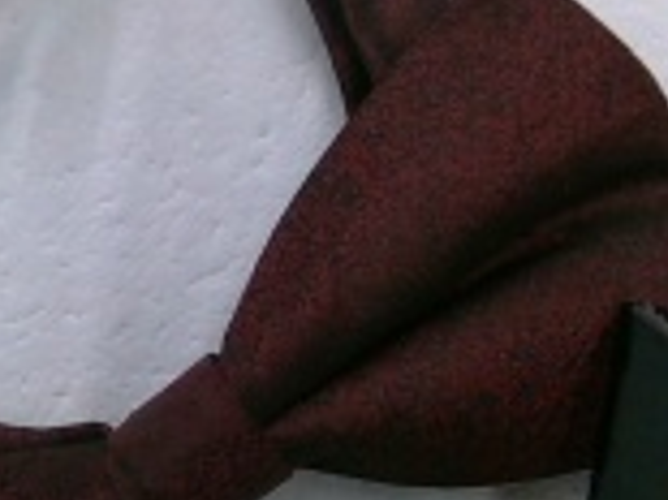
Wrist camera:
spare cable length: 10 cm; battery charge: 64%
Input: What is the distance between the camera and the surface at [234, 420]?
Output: 0.088 metres
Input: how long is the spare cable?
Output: it's 10 cm
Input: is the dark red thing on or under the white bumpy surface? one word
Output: on
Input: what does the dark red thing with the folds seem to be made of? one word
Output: fabric
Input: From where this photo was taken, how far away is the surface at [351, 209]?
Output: 0.091 metres
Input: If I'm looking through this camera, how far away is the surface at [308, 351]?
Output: 0.088 metres
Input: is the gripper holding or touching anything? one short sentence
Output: it's hard to tell, but the dark green piece at the right edge looks right up against the dark red thing.
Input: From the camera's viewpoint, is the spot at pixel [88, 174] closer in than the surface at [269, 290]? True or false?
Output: False
